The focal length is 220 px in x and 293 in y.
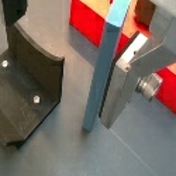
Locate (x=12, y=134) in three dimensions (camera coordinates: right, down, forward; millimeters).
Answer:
(-101, 46, 279)

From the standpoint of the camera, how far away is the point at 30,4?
43.6 centimetres

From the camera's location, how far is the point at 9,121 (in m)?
0.30

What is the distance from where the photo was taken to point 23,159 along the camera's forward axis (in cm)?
28.9

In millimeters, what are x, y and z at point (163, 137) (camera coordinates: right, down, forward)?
(109, 55, 345)

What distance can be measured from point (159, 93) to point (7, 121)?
0.771 feet

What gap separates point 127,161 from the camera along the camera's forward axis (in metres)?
0.32

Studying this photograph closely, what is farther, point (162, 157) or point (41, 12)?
point (41, 12)

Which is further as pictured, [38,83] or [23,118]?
[38,83]

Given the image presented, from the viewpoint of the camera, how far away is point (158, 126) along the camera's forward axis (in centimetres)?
35.2

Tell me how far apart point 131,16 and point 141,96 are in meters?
0.10

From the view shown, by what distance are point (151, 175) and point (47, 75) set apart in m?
0.18

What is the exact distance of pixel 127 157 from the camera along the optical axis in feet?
1.05

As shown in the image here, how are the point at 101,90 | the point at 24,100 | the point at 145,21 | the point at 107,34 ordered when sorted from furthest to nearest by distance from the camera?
1. the point at 145,21
2. the point at 24,100
3. the point at 101,90
4. the point at 107,34

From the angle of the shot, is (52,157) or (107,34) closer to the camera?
(107,34)

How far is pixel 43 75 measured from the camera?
329 millimetres

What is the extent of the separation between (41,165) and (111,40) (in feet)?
0.52

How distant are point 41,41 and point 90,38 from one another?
0.294 ft

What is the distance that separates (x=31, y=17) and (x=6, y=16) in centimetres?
26.7

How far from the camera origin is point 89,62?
389 millimetres

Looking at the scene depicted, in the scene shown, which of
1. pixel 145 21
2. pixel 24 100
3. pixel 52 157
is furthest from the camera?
pixel 145 21

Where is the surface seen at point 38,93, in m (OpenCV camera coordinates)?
(-0.076, 0.006, 0.335)

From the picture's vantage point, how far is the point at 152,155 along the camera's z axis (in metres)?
0.33
